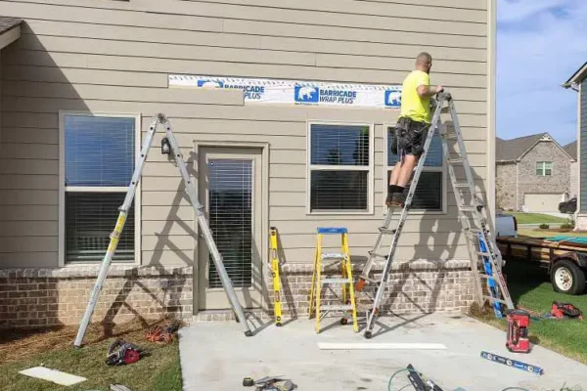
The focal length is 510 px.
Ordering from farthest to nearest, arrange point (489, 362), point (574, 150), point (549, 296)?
point (574, 150)
point (549, 296)
point (489, 362)

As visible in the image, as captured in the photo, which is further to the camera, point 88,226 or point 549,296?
point 549,296

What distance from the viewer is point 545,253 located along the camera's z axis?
30.3 ft

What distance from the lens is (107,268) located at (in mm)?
5117

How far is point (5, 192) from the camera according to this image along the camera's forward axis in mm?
5586

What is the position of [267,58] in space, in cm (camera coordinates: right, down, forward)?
(-31, -165, 618)

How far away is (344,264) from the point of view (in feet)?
20.3

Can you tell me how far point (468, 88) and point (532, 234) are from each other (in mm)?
14228

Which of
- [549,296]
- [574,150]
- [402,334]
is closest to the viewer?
[402,334]

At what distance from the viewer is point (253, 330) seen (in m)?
5.63

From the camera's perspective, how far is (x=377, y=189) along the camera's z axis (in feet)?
21.2

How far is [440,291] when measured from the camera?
260 inches

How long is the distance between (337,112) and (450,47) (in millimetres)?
1771

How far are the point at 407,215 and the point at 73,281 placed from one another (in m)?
3.92

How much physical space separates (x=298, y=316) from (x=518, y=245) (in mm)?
5777

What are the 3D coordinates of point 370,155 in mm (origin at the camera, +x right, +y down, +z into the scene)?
(964, -497, 6453)

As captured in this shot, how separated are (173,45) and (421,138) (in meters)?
3.04

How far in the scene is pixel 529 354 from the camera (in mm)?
5027

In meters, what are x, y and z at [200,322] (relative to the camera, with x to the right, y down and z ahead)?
(-1.08, 1.46, 5.93)

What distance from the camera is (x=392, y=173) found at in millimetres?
5918

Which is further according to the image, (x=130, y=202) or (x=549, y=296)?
(x=549, y=296)

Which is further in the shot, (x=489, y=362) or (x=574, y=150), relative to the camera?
(x=574, y=150)

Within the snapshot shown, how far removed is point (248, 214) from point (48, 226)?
222cm
